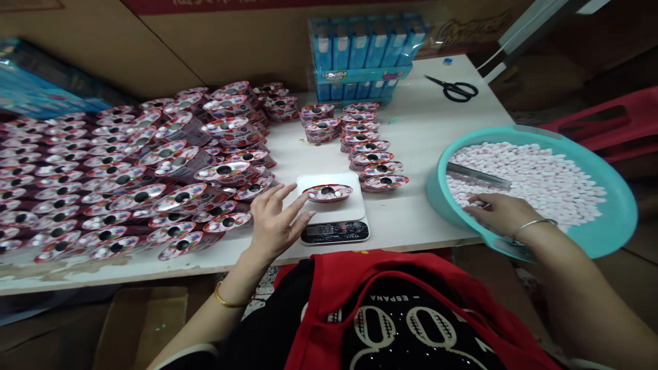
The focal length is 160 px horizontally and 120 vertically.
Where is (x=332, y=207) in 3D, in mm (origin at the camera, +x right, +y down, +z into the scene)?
(11, 62, 341)

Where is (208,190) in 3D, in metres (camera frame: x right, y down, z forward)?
(-0.200, 0.013, 0.271)

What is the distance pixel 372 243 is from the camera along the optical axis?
0.35m

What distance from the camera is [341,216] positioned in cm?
34.1

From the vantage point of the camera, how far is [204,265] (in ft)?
1.16

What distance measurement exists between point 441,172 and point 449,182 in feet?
0.24

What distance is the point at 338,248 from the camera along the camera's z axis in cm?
34.7

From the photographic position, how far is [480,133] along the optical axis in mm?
310

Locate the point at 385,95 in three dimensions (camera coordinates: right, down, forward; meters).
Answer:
(0.160, -0.327, 0.441)

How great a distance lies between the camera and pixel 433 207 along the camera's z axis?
0.37 meters

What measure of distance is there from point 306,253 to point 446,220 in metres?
0.33

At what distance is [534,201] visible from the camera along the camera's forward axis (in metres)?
0.33

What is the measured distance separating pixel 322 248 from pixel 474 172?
0.39 metres

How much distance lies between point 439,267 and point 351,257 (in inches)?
4.71

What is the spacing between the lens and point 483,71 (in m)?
0.53

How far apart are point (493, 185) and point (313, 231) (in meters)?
0.43

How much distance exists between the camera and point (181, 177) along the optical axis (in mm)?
300
